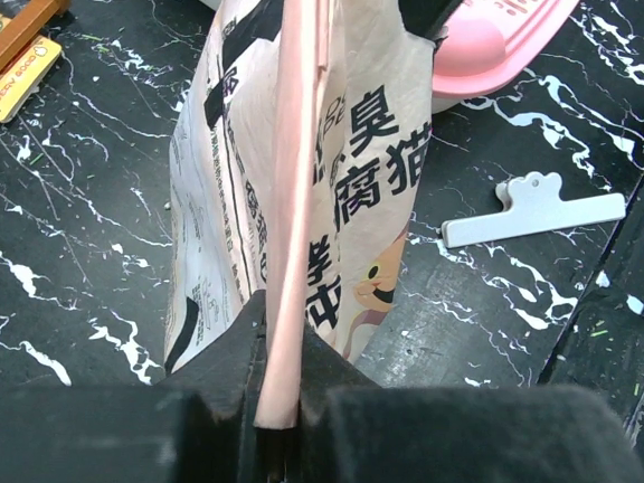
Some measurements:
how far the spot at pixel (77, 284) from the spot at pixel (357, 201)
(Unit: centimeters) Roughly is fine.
24 centimeters
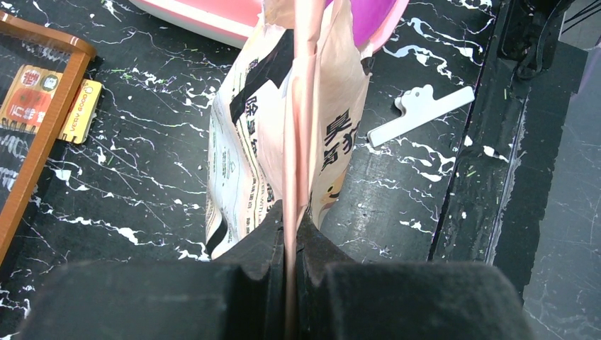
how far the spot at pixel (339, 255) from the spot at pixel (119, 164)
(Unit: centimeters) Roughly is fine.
37 centimeters
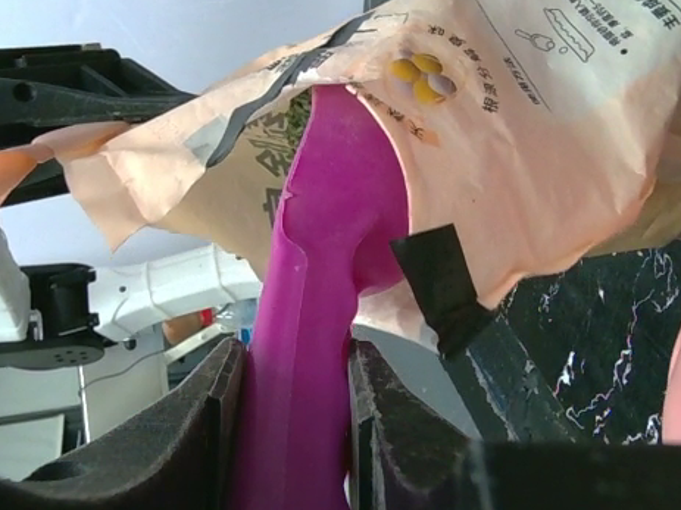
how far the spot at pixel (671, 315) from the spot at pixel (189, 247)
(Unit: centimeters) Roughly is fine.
73 centimeters
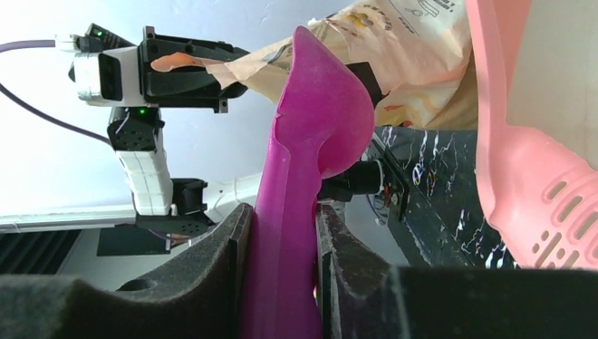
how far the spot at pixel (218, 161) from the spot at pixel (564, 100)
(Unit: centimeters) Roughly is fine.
84 centimeters
